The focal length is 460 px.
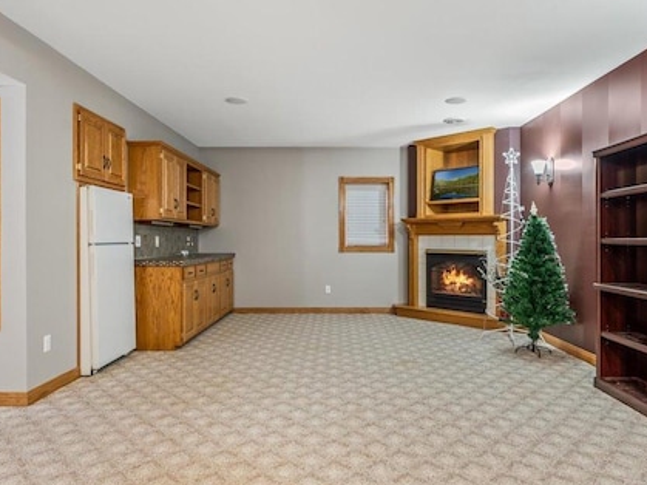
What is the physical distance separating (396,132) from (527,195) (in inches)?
75.9

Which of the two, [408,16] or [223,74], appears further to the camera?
[223,74]

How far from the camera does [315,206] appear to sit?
25.0 ft

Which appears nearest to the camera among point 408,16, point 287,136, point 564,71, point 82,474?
point 82,474

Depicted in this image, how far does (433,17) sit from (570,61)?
150 centimetres

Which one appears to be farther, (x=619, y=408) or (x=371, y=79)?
(x=371, y=79)

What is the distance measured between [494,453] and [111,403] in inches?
105

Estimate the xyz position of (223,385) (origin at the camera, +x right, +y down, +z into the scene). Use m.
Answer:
(-0.83, 1.18, 3.91)

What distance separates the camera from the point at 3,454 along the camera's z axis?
2.72m

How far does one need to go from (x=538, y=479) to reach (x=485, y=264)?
4.24 meters

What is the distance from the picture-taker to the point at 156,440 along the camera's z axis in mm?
2867

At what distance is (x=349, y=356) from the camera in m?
4.79

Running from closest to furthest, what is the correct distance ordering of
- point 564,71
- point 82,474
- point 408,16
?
point 82,474 < point 408,16 < point 564,71

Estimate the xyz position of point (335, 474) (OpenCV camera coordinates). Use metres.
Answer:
(0.07, 1.20, 2.43)

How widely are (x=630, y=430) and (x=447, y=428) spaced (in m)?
1.17

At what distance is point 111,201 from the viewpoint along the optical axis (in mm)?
4513

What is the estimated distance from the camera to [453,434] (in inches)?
113

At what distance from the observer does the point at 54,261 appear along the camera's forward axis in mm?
3814

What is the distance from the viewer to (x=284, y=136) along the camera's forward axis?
22.0 feet

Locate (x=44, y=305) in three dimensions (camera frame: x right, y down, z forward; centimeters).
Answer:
(-218, 48, 368)

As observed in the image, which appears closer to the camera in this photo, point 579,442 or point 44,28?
point 579,442

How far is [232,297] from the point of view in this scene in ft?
24.8

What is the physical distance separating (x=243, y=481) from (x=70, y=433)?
4.38 feet
